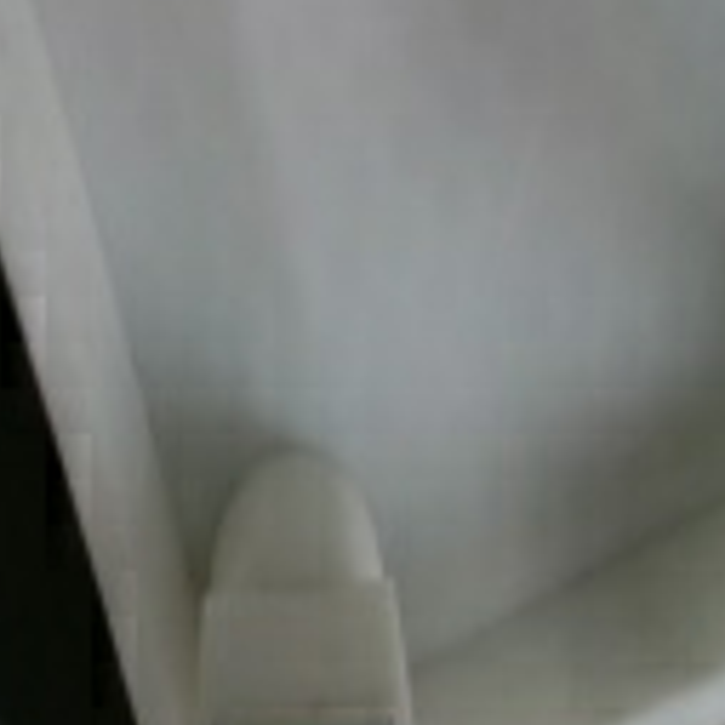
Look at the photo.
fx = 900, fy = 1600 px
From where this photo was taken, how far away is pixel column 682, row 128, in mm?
roughly 165 mm
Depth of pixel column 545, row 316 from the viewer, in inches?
roughly 6.7 in
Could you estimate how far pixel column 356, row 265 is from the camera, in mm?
roughly 164 mm
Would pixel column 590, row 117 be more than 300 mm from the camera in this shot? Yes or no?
no
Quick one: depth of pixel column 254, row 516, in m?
roughly 0.168 m
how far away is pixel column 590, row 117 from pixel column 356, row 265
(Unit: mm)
roughly 44 mm
